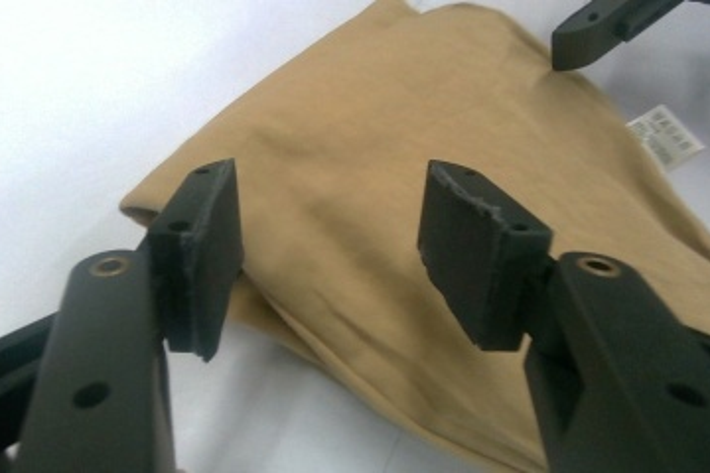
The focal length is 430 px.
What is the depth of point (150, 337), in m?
0.063
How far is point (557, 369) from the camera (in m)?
0.078
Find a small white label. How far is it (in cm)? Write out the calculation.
Pixel: (667, 135)
Endpoints: (647, 113), (685, 160)
Size in pixels = √((685 − 647)² + (160 − 113)²) = 60 px
Real size ≈ 3.3 cm
Distance from the camera = focal length × real size / size in pixels = 430 × 3.3 / 60 = 23.6 cm
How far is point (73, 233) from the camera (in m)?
0.162
